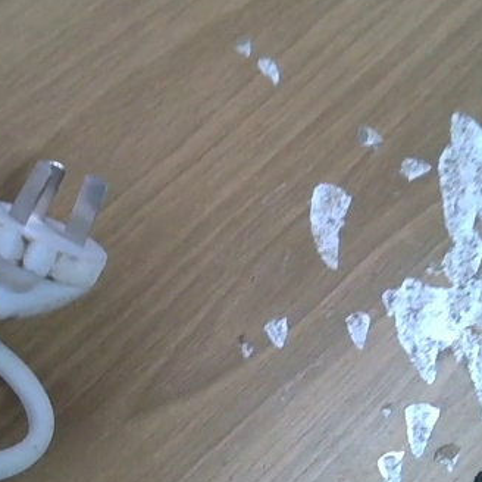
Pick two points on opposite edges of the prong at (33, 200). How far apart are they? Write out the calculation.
Real size ≈ 1.7 cm
Edges: (21, 222), (54, 162)
Apparent size = √((54 − 21)² + (222 − 162)²) = 68 px
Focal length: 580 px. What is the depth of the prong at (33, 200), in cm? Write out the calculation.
Distance from the camera = focal length × real size / apparent size = 580 × 1.7 / 68 = 14.5 cm
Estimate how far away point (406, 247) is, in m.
0.190
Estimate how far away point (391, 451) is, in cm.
18.6
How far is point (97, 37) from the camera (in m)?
0.176
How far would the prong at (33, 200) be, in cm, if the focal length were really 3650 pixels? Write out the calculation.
Distance from the camera = focal length × real size / apparent size = 3650 × 1.7 / 68 = 91.2 cm
